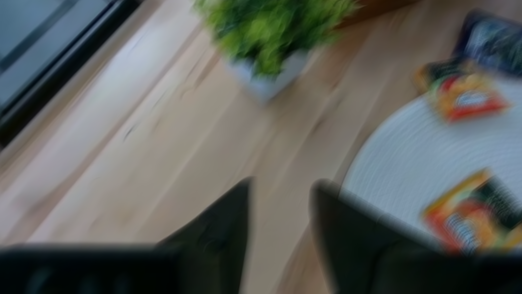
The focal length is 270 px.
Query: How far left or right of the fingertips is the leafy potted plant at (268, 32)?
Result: 0.7 centimeters left
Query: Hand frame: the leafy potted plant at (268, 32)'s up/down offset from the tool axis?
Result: 6.8 centimeters up
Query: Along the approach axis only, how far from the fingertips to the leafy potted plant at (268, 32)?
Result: roughly 8.9 centimeters
